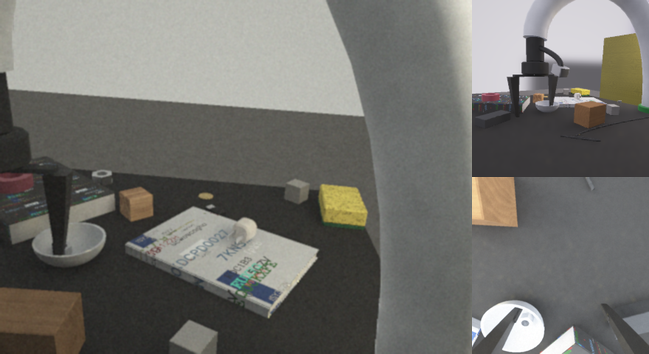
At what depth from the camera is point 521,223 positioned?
11.8 cm

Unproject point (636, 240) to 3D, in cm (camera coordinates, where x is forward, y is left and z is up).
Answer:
(12.0, -9.7, 3.2)

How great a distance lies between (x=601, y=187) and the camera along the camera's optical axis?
105 mm

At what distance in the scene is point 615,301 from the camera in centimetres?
14.6

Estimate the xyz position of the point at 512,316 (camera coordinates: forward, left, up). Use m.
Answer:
(0.117, 0.056, -0.060)

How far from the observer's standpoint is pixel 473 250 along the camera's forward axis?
12.9 cm

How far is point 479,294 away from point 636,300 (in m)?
0.24

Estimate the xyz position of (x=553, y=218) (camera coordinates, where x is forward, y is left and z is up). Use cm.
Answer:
(11.5, 0.9, 5.6)

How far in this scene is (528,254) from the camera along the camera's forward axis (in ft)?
0.42

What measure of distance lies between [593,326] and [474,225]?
22.3 cm

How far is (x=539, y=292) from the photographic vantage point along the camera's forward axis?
0.14 meters

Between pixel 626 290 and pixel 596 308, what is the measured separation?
0.05m

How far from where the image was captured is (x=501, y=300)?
5.88 inches

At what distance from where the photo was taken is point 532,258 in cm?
13.0

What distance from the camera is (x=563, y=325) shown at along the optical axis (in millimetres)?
161

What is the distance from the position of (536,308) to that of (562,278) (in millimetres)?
63

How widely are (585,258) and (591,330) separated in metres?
0.13
